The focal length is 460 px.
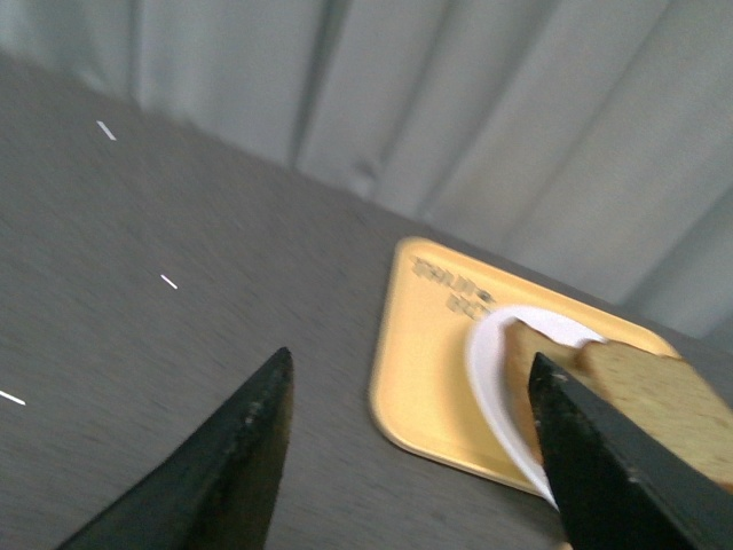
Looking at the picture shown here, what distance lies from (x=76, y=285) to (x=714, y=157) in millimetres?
545

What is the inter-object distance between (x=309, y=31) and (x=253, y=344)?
0.29 metres

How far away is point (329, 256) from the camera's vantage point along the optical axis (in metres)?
0.44

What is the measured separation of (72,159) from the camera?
0.41 m

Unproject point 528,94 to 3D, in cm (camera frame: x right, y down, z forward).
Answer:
(14.5, -16.7, 40.6)

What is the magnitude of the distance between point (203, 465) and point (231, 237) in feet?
1.18

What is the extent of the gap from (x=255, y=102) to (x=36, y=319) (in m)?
0.29

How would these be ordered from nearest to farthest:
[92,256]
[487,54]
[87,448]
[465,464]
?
[87,448]
[465,464]
[92,256]
[487,54]

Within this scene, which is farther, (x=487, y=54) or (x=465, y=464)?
(x=487, y=54)

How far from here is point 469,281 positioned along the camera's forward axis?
48.3 cm

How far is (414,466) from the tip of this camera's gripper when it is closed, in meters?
0.22

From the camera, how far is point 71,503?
21.8 cm

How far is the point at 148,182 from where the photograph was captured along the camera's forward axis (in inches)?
16.73

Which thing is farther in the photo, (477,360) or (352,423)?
(477,360)

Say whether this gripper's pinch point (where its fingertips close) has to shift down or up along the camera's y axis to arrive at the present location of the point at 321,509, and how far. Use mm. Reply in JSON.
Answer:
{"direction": "down", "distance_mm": 110}

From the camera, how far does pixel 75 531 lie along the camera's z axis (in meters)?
0.21

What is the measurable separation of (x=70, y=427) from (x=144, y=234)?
0.18 meters

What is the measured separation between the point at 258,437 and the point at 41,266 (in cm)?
32.1

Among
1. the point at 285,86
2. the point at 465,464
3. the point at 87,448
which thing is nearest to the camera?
the point at 87,448

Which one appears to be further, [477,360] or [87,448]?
[477,360]

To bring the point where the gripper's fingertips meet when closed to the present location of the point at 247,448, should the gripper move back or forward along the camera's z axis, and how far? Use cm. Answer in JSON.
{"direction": "back", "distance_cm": 3.1}

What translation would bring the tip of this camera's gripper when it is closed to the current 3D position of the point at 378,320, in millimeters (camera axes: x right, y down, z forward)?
(0, 15, 290)

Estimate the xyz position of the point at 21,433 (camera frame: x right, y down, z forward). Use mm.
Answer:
(-178, 78, 233)

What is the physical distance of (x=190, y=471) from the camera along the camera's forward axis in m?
0.07

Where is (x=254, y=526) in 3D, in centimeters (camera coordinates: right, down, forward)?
(-1.9, 4.2, 7.7)

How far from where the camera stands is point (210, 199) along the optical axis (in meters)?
0.44

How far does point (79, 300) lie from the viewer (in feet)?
1.00
